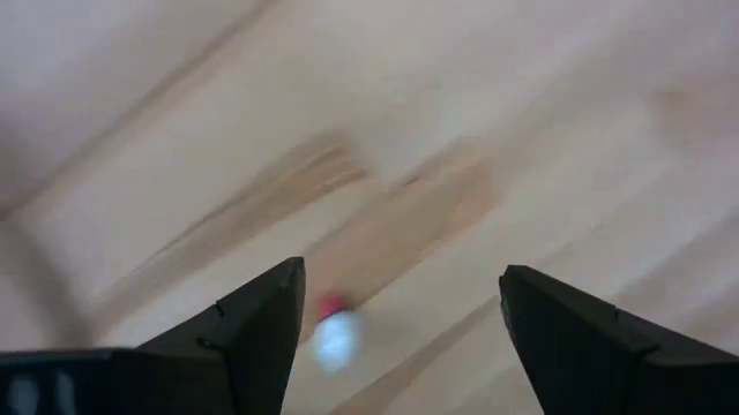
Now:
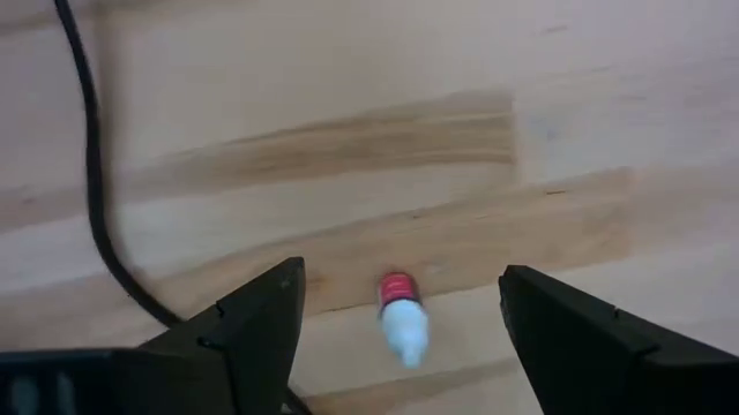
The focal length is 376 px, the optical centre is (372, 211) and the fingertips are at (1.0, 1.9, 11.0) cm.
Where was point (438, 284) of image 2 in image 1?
[368, 288]
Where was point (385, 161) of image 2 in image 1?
[275, 216]
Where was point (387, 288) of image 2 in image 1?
[319, 311]
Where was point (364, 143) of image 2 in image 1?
[254, 209]
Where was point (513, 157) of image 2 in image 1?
[365, 170]
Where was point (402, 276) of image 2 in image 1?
[330, 296]
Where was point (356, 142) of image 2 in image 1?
[247, 211]
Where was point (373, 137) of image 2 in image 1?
[258, 203]
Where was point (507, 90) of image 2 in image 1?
[333, 124]
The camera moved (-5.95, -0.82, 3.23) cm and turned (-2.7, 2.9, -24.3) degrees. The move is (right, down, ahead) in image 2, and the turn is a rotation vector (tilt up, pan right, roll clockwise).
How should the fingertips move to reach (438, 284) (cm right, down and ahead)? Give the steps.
In image 1: (368, 288)
Lens distortion: small
Without the rotation = (368, 288) rotated by (2.7, -2.9, 24.3) degrees = (322, 258)
Disparity in x = 322 − 438 = -116 px
Pixels from centre = 322 − 372 = -50 px
Depth = (focal length × move right − pixels from centre × move ahead) / disparity = (376 × (-5.95) − (-50) × 3.23) / (-116) = (-2237.2 − (-161.5)) / (-116) = -2075.7 / (-116) = 17.9 cm
Right of the camera = (x − centre x) × depth / focal length = (438 − 372) × 17.9 / 376 = 3.1 cm
Down from the camera = (y − centre y) × depth / focal length = (284 − 211) × 17.9 / 376 = 3.5 cm
From the fingertips = (right, down, depth) − fingertips = (3.1, 3.5, 17.9) − (1.0, 1.9, 11.0) = (2.1, 1.6, 6.9) cm
If I closed now, would that point be between the fingertips? no
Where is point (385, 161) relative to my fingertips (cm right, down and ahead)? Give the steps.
In image 1: (275, 216)
Lens distortion: small
Without the rotation = (275, 216) rotated by (2.7, -2.9, 24.3) degrees = (265, 154)
Disparity in x = 265 − 385 = -120 px
Pixels from centre = 265 − 372 = -107 px
Depth = (focal length × move right − pixels from centre × move ahead) / disparity = (376 × (-5.95) − (-107) × 3.23) / (-120) = (-2237.2 − (-345.61)) / (-120) = -1891.59 / (-120) = 15.8 cm
Right of the camera = (x − centre x) × depth / focal length = (385 − 372) × 15.8 / 376 = 0.5 cm
Down from the camera = (y − centre y) × depth / focal length = (161 − 211) × 15.8 / 376 = -2.1 cm
From the fingertips = (right, down, depth) − fingertips = (0.5, -2.1, 15.8) − (1.0, 1.9, 11.0) = (-0.5, -4.0, 4.8) cm
If I closed now, would that point be between the fingertips? no
